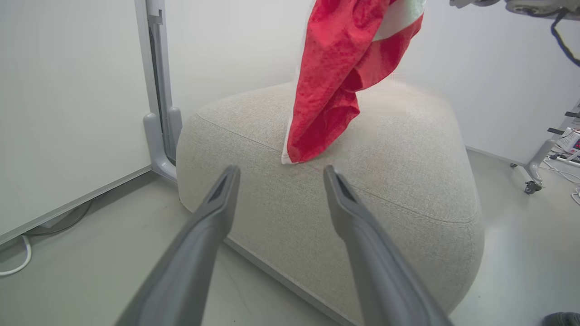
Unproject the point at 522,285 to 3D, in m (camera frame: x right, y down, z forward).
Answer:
(0.648, 0.359, 0.566)

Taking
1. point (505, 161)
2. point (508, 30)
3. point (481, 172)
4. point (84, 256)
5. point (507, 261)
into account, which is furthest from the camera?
point (505, 161)

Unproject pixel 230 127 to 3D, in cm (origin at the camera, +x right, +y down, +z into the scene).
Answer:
(-10.3, -5.0, 38.4)

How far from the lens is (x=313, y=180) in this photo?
0.309 meters

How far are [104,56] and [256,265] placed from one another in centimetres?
56.5

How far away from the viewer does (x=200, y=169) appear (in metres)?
0.411

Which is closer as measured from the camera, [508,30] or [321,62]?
[321,62]

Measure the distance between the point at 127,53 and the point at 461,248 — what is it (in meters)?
0.725

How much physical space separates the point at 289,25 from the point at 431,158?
0.951 m

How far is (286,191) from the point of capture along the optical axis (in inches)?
12.75

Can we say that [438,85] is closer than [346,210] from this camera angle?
No

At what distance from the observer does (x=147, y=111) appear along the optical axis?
0.599 metres

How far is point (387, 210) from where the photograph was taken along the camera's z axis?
0.892 feet

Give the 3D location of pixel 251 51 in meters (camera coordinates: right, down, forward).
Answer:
(-0.152, -0.420, 0.877)

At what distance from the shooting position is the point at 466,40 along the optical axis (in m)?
0.980

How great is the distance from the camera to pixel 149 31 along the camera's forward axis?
531 millimetres

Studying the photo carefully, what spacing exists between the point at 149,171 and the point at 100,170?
0.207 metres

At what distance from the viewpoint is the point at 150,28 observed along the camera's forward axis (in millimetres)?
531

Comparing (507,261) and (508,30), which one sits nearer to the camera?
(507,261)

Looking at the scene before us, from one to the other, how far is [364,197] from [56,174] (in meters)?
0.633

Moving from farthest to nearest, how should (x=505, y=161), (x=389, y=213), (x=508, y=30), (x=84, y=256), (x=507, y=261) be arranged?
(x=505, y=161)
(x=508, y=30)
(x=507, y=261)
(x=84, y=256)
(x=389, y=213)

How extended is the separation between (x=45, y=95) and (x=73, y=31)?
0.134 metres

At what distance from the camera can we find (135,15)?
1.593ft
